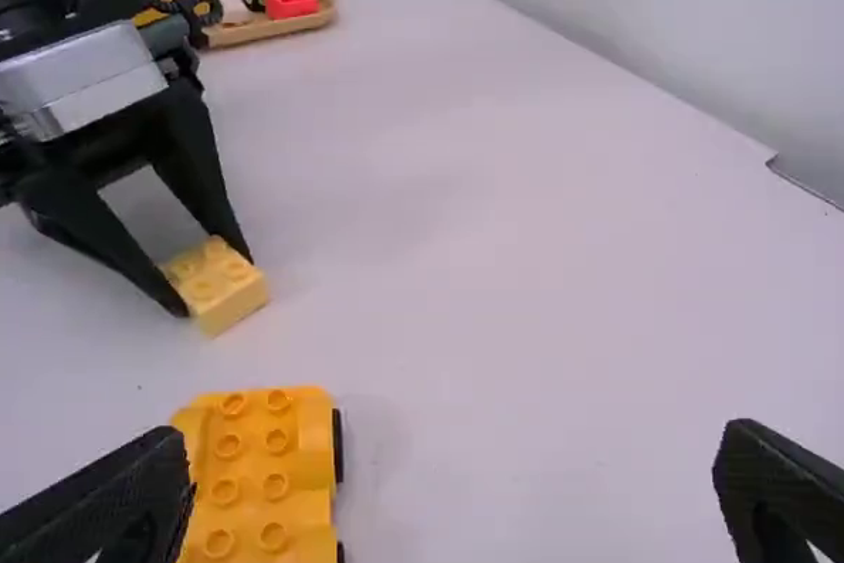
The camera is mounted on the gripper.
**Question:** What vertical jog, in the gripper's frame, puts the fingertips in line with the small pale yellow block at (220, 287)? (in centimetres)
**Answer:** It's 4.9 cm down in the gripper's frame.

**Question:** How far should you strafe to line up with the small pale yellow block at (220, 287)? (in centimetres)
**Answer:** Best guess: 10.3 cm left.

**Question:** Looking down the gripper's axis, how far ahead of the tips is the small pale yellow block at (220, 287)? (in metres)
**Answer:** 0.143 m forward.

